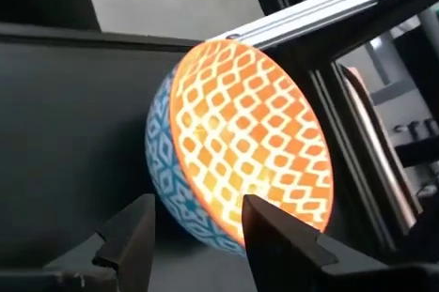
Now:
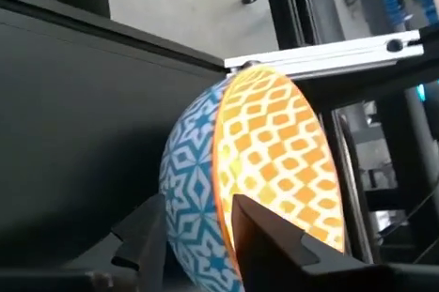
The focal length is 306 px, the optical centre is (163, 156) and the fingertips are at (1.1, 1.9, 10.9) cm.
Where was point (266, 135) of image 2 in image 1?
[248, 100]
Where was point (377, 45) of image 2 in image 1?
out of view
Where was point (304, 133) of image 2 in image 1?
[280, 91]
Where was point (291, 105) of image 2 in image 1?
[260, 67]
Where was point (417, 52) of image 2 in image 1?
out of view
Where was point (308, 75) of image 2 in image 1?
[291, 35]
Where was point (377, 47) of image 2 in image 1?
out of view
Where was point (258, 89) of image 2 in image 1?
[224, 60]
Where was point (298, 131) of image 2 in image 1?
[274, 90]
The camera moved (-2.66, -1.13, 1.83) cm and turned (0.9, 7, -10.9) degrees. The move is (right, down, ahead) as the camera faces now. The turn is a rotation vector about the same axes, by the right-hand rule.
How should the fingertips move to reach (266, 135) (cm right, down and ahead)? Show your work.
Same point in image 1: (248, 100)
Lens distortion: small
Without the rotation = (248, 100) rotated by (-0.9, -7, 10.9) degrees = (217, 119)
Shift in x = 217 - 266 = -49 px
Pixels from centre = 217 - 163 = 54 px
Depth = (focal length * move right - pixels from centre * move ahead) / shift = (306 * (-2.66) - 54 * 1.83) / (-49) = (-813.96 - 98.82) / (-49) = -912.78 / (-49) = 18.6 cm
Right of the camera = (x - centre x) * depth / focal length = (266 - 163) * 18.6 / 306 = 6.3 cm
Down from the camera = (y - centre y) * depth / focal length = (135 - 156) * 18.6 / 306 = -1.3 cm
From the fingertips = (right, down, depth) - fingertips = (6.3, -1.3, 18.6) - (1.1, 1.9, 10.9) = (5.2, -3.2, 7.7) cm
Would the fingertips close on that exact spot? no
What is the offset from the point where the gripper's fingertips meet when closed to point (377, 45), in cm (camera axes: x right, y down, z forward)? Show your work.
Same point in image 1: out of view, so can't triangulate
Depth by eye: about 23.0 cm
Right of the camera: about 16.3 cm
Down from the camera: about -8.5 cm
From the fingertips = (right, down, depth) - fingertips = (16.3, -8.5, 23.0) - (1.1, 1.9, 10.9) = (15.2, -10.4, 12.1) cm
Would the fingertips close on that exact spot? no
